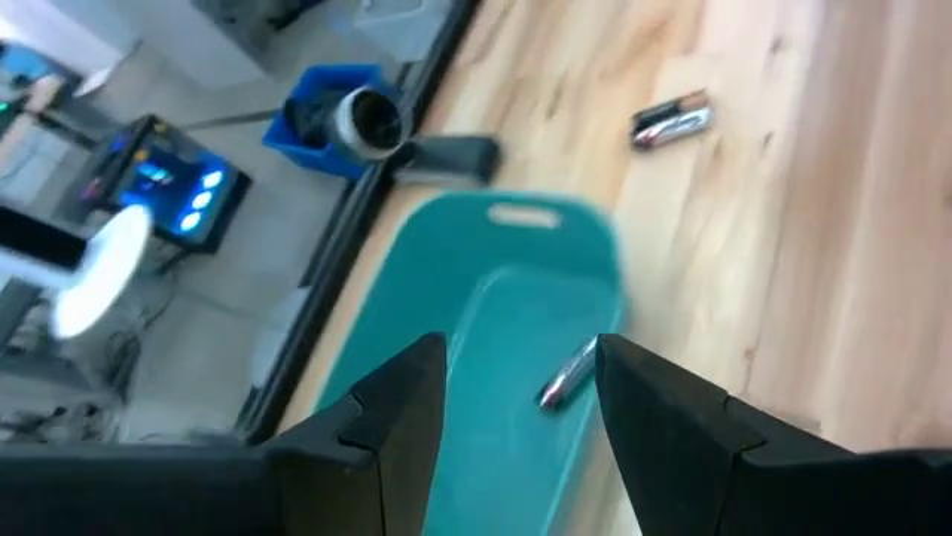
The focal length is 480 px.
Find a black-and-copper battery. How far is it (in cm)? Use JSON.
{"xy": [673, 119], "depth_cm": 31.6}
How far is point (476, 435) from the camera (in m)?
0.305
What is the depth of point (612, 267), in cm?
26.5
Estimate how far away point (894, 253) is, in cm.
23.2
